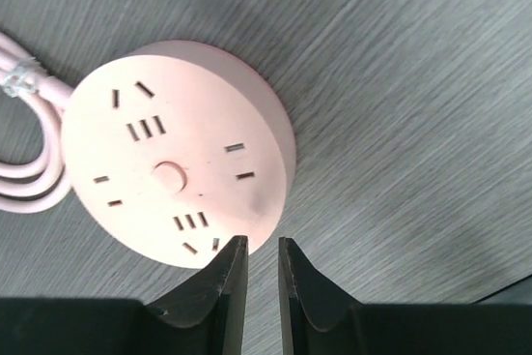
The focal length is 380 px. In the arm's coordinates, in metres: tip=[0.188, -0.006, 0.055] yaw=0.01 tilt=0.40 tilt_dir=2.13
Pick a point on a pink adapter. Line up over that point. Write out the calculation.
Pink adapter: at (180, 151)
Going straight down, the gripper lands at: (270, 221)
Error right in the picture ≈ -0.038 m
Error up in the picture ≈ 0.029 m
Picture right, in the arm's axes = (cos(yaw), sin(yaw)) = (cos(0.01), sin(0.01)) = (1.000, 0.010)
Picture up, in the arm's axes = (-sin(yaw), cos(yaw)) = (-0.010, 1.000)
Move = error right · picture right + error up · picture up = -0.038 · (1.000, 0.010) + 0.029 · (-0.010, 1.000) = (-0.038, 0.029) m
Target = tip + move = (0.188, -0.006) + (-0.038, 0.029) = (0.150, 0.023) m
Distance to move = √((-0.038)² + 0.029²) = 0.048 m
Lined up already (within 0.02 m)? 0.048 ≥ 0.02, so no
